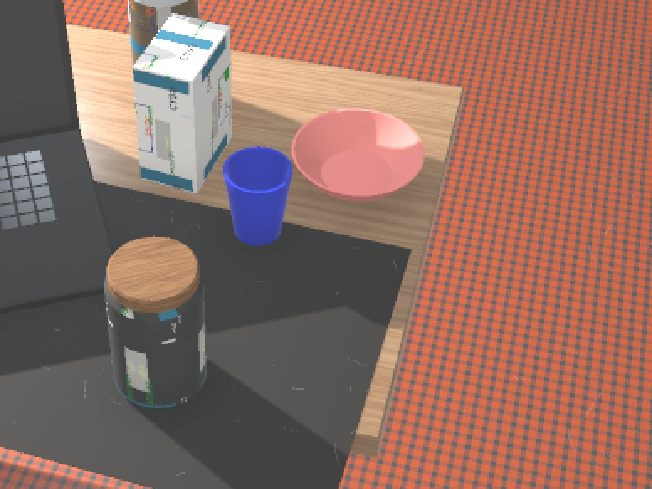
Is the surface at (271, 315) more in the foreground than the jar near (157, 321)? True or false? false
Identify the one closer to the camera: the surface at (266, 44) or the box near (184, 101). the box near (184, 101)
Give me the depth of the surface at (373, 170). 139 cm
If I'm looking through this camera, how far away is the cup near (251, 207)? 126 cm
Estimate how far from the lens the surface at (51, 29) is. 133 cm
